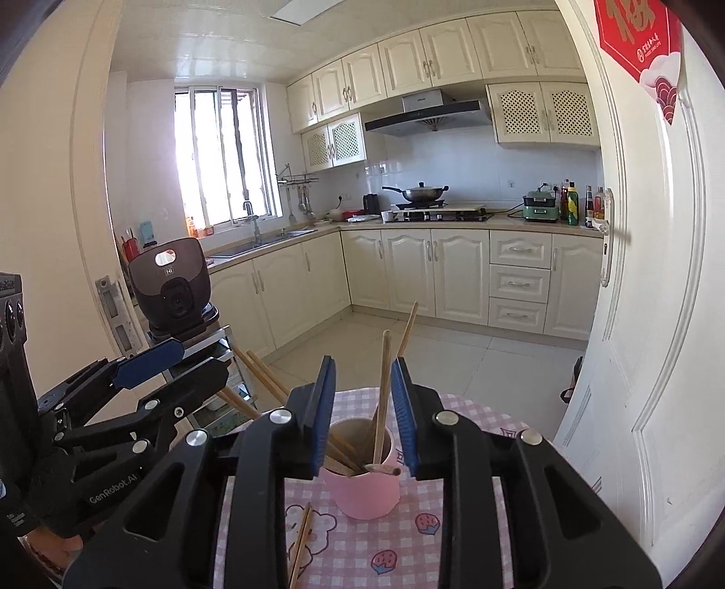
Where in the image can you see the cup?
(367, 492)

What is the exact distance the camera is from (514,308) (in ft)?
5.30

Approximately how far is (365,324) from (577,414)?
1.77m

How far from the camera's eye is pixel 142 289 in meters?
0.66

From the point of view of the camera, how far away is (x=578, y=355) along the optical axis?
4.339ft

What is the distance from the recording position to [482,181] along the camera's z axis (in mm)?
1909

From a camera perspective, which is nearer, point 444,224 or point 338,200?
point 444,224

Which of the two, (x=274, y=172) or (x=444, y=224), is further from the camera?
(x=274, y=172)

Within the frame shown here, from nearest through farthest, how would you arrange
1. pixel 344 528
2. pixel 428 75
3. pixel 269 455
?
pixel 269 455
pixel 344 528
pixel 428 75

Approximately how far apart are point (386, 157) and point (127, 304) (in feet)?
7.96

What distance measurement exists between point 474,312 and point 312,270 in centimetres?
120.2

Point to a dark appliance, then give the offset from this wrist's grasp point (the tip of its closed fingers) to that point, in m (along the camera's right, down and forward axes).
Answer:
(175, 286), offset (-0.583, -0.064, 0.605)

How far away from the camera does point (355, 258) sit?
7.428 feet

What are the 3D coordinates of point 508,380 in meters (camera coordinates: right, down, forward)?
(0.798, 0.469, 1.333)

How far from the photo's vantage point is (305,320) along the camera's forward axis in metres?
2.07

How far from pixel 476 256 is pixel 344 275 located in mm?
1122

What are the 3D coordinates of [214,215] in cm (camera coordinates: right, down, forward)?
(-120.9, -65.0, 200.3)

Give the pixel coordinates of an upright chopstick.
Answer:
[384, 390]

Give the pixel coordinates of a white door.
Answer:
(644,317)

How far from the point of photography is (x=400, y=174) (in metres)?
2.30

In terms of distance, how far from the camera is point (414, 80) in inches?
60.07
